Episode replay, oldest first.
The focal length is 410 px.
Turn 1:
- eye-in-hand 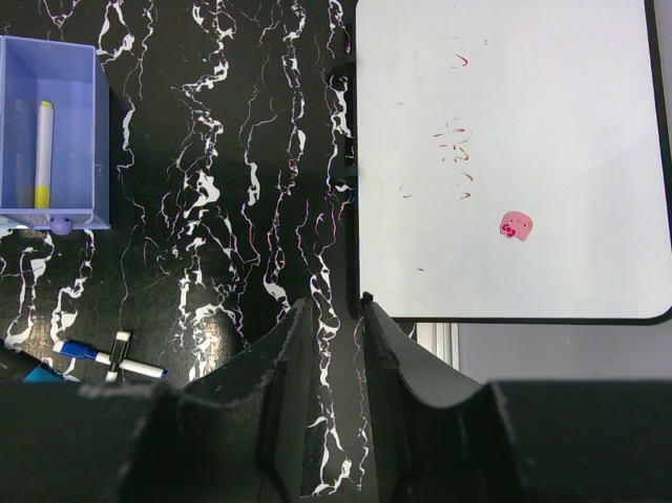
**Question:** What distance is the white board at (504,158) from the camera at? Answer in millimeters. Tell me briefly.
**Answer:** Looks like 389 millimeters.

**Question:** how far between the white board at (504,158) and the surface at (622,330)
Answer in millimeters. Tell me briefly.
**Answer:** Estimated: 182 millimeters.

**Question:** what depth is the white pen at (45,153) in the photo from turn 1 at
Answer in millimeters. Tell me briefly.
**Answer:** About 422 millimeters from the camera.

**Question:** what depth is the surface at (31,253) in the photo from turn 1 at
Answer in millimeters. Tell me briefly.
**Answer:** The camera is 421 millimeters from the surface at (31,253) in the photo from turn 1.

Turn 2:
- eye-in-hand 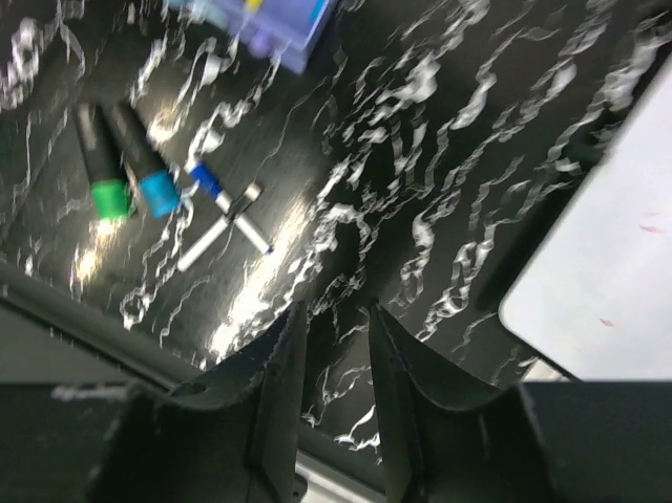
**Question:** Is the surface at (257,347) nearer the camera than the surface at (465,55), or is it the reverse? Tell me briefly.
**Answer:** The surface at (257,347).

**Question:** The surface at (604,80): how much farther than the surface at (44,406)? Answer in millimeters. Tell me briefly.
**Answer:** Just about 346 millimeters.

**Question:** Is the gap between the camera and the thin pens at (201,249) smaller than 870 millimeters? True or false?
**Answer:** True.

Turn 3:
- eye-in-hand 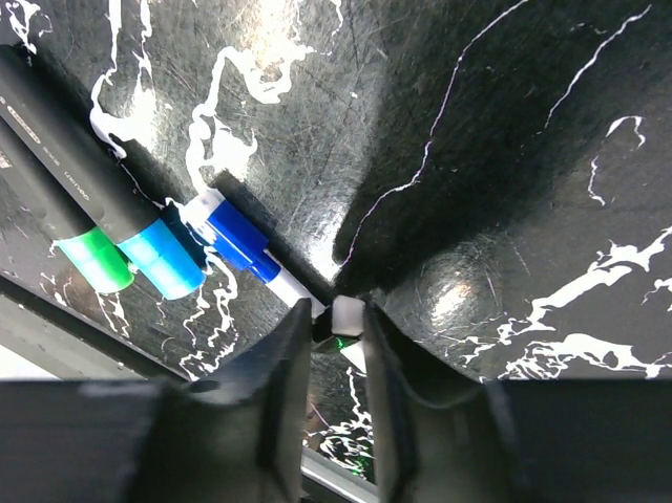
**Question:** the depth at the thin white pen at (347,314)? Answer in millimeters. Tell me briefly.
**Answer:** That's 134 millimeters.

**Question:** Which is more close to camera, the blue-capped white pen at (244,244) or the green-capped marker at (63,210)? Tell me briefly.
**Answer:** The blue-capped white pen is in front.

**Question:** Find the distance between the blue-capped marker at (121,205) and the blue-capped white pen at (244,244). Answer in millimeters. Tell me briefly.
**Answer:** Roughly 50 millimeters in a straight line.

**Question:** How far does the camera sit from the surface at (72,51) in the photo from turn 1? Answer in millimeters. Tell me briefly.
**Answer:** 398 millimeters, roughly.

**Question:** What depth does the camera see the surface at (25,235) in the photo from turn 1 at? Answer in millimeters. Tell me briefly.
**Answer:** 421 millimeters or so.

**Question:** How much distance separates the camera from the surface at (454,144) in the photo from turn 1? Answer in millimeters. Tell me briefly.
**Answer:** About 422 millimeters.

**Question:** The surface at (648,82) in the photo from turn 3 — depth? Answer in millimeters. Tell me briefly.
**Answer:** Looks like 83 millimeters.

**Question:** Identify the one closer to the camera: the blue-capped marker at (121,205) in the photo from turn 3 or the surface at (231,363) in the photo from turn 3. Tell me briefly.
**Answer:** The surface at (231,363) in the photo from turn 3 is nearer the lens.

